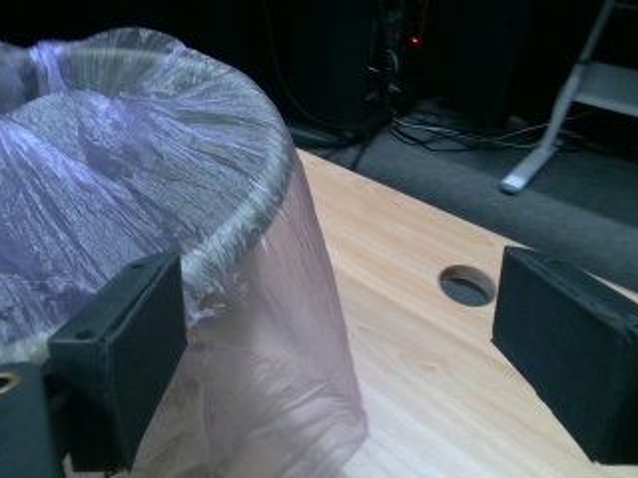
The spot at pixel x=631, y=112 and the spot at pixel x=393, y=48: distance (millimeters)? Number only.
897

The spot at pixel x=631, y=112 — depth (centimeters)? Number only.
157.7

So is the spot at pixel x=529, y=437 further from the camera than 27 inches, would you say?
No

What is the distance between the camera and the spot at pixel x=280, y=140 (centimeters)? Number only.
16.6

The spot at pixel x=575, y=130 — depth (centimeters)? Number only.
185.7

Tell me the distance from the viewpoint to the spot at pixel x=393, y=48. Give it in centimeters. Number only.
179.8

